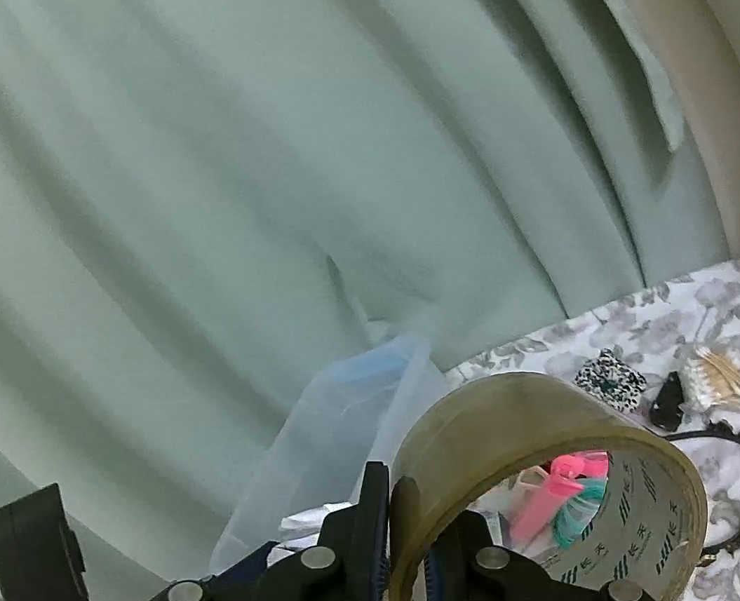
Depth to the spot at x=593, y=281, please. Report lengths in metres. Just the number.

0.484

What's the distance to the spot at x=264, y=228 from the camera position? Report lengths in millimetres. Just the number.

589

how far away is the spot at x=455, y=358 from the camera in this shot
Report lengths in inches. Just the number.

25.4

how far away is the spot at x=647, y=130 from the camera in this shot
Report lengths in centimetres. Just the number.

35.0

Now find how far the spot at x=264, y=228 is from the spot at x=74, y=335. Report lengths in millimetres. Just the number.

296

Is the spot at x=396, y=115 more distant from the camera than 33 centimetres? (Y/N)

Y

